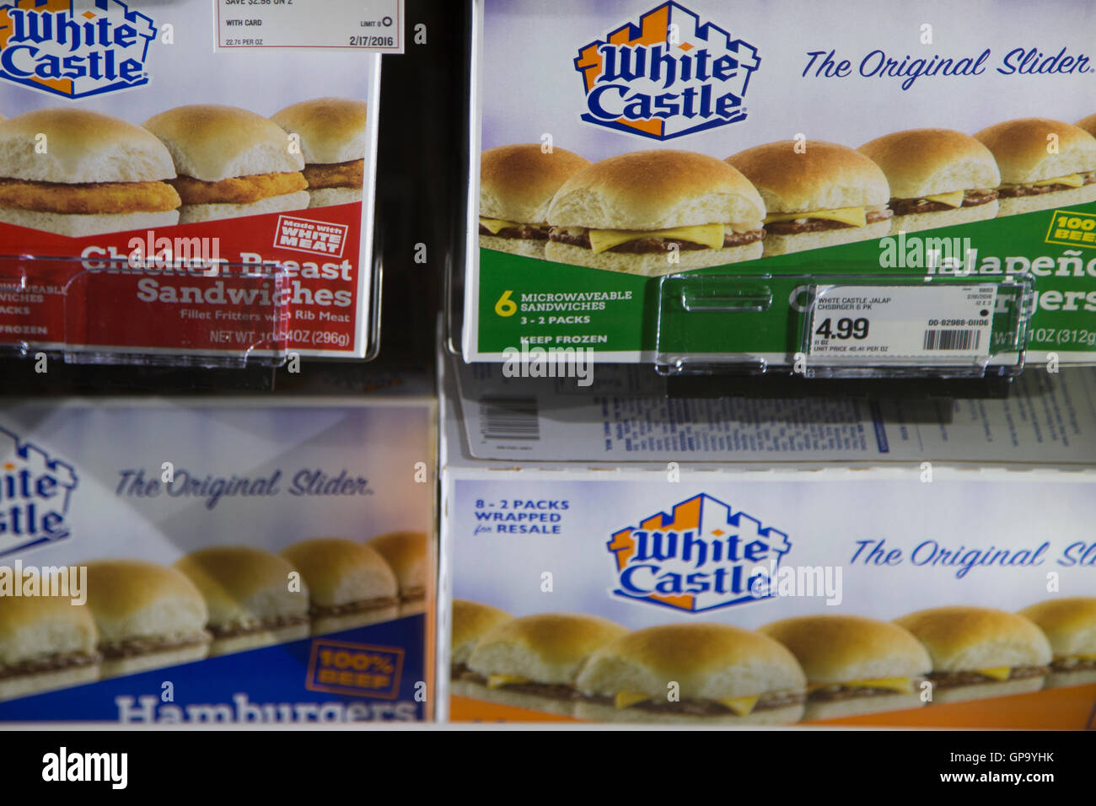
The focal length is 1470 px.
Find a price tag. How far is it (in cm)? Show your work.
Position in the image: (901, 324)
Edge pixels: (811, 325), (991, 321)
Apparent span = √((991 − 811)² + (325 − 321)²) = 180 px
True span ≈ 5.9 cm
Depth = focal length × true span / apparent span = 1470 × 5.9 / 180 = 48.2 cm
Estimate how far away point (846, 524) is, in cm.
51.5
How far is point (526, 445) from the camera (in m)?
0.518
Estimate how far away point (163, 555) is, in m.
0.525
